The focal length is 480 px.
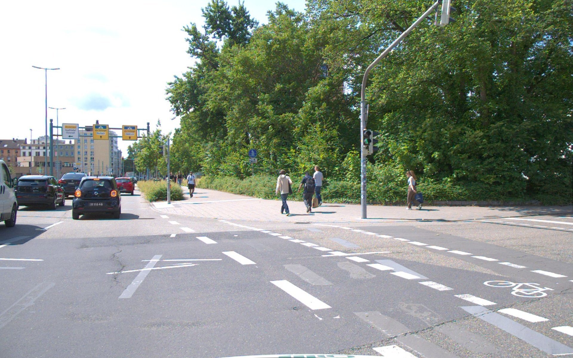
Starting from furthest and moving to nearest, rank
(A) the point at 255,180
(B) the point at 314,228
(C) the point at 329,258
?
(A) the point at 255,180
(B) the point at 314,228
(C) the point at 329,258

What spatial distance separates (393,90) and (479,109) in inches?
167

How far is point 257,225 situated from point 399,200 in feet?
31.4

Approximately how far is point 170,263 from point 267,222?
8868 millimetres

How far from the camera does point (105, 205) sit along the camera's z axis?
17.5m

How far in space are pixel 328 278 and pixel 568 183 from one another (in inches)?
800

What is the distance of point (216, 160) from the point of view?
48.5 metres

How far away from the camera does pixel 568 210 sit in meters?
20.0

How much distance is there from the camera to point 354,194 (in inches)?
934

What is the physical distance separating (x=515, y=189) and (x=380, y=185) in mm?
6303

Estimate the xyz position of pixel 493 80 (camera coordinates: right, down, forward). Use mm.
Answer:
(9946, -4467, 23695)

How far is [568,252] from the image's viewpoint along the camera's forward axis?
9471 millimetres

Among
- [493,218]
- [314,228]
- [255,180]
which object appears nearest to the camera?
[314,228]

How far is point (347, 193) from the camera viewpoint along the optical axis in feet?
79.1

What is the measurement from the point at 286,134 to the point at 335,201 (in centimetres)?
751

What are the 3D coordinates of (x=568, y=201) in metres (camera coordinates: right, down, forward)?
(13.28, 1.18, 23.04)

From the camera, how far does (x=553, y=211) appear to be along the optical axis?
64.1ft

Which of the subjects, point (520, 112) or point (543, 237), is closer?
point (543, 237)

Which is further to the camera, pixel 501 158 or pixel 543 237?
pixel 501 158

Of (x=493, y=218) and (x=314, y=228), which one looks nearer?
(x=314, y=228)

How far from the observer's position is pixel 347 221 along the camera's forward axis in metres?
17.0

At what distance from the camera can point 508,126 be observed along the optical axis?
22694 mm

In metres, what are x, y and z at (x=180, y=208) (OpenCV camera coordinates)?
(-5.32, 1.49, 23.15)
